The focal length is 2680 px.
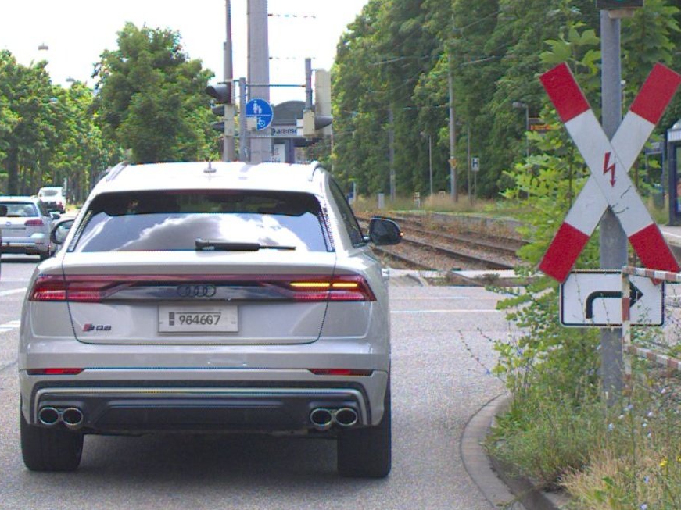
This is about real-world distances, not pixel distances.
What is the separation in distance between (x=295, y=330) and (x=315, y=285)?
0.26 m

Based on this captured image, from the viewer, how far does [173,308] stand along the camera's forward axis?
13429 mm

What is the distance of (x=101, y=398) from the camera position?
13355 mm

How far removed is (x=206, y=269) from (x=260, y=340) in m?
0.48

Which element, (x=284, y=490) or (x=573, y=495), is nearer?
(x=573, y=495)

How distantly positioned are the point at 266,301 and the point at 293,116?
121 ft

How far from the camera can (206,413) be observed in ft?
43.8

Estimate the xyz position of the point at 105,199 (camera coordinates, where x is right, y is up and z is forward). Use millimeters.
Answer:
(-1219, 284, 13851)

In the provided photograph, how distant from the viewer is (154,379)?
1336 cm

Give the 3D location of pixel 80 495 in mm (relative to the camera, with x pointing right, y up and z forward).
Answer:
(-1326, -1220, 13621)

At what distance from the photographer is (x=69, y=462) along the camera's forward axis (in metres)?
14.1

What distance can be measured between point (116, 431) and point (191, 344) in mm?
569

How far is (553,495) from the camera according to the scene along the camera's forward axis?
1311cm

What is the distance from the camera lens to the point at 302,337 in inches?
527

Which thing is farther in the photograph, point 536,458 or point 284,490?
point 284,490

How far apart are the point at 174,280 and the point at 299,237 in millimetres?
663

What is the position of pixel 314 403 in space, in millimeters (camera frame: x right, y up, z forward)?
(-130, -736, 13353)

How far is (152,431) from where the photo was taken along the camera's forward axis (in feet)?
43.9

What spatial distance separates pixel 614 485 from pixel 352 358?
1.80 meters

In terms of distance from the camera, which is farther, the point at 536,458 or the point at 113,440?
the point at 113,440

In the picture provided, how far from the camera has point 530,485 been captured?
14072 millimetres
